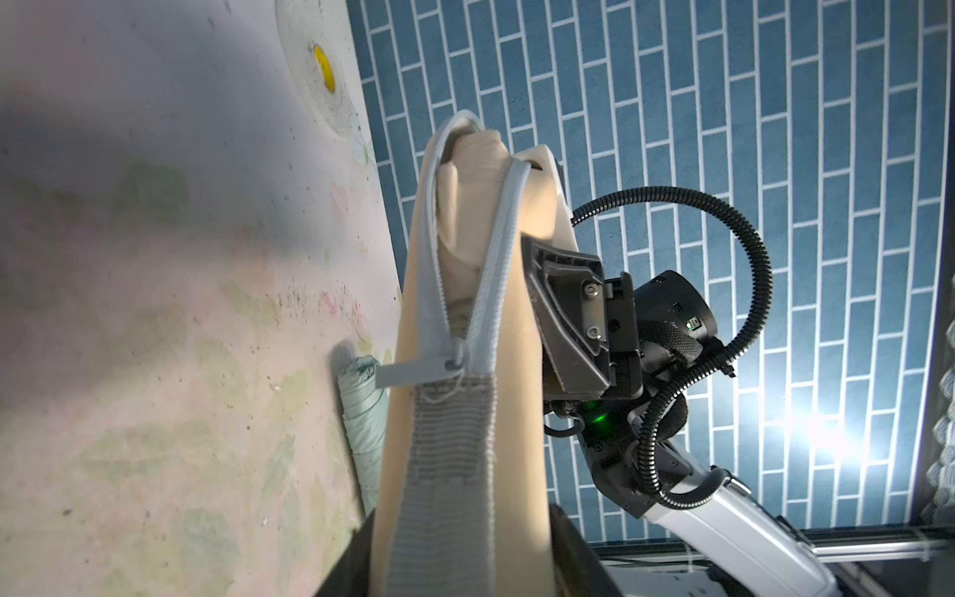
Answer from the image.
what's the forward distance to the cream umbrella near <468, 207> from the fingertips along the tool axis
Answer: 2.2 inches.
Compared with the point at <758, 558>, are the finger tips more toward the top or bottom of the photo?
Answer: Top.
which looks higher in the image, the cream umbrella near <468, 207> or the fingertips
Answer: The cream umbrella near <468, 207>.
